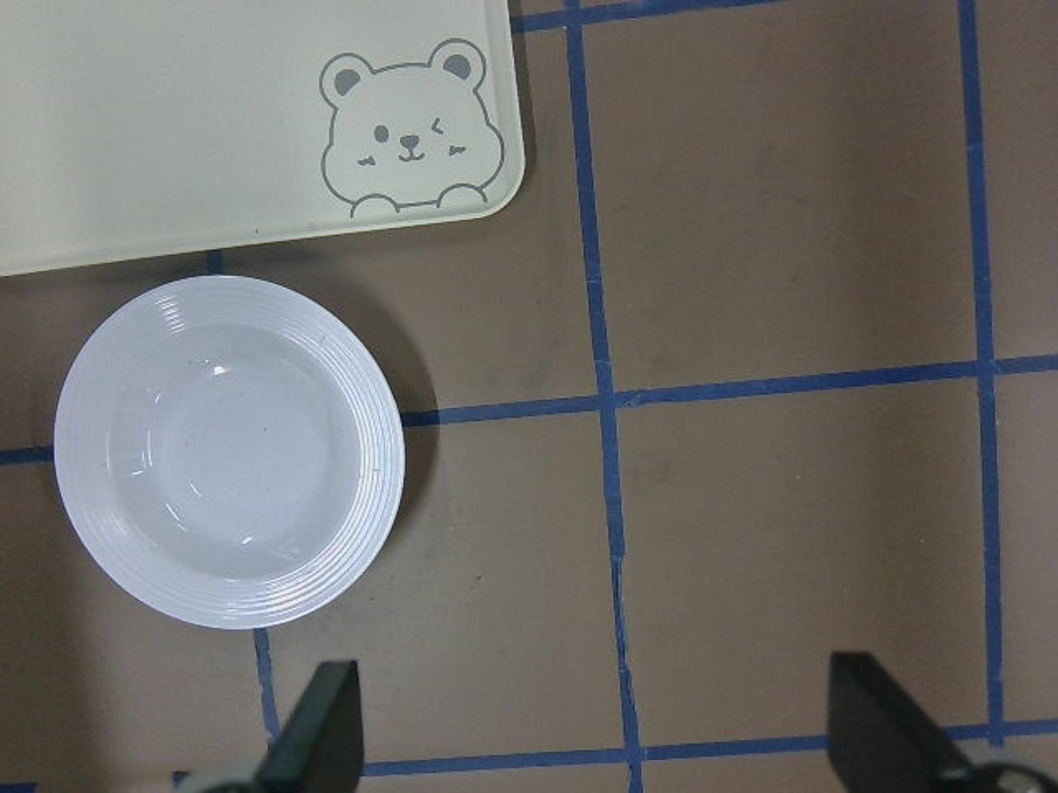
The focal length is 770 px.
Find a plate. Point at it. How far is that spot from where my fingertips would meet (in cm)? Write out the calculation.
Where the fingertips would meet: at (588, 673), depth ≈ 16.0 cm
Plate: at (228, 441), depth ≈ 50.5 cm
Ahead = object depth - fingertip depth = 50.5 - 16.0 = 34.5 cm
Right of the fingertips ≈ -21.1 cm
Down from the fingertips ≈ -2.8 cm
Total distance = sqrt(ahead^2 + right^2 + down^2) = sqrt(34.5^2 + (-21.1)^2 + (-2.8)^2) = 40.5 cm
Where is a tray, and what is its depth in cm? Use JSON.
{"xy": [171, 128], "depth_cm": 49.1}
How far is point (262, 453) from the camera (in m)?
0.505
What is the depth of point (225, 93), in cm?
48.7
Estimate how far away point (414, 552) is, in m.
0.511
